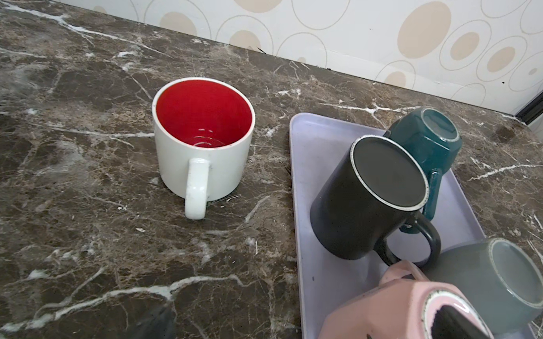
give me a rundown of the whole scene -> A white mug with a red interior stands upright on a dark brown marbled countertop. To its right is a lavender tray holding black, teal, grey and pink mugs. Behind the counter is a pale wall with beige circle and oval patterns.
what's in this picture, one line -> A white mug with a red inside sits on a dark marbled counter beside a light purple tray of differently coloured mugs.
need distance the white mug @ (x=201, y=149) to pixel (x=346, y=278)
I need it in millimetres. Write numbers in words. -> one hundred eighty-two millimetres
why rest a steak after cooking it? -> Resting lets the juices redistribute so less runs out when you cut it.
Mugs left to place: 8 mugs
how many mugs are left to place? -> There are 8 mugs left to place.
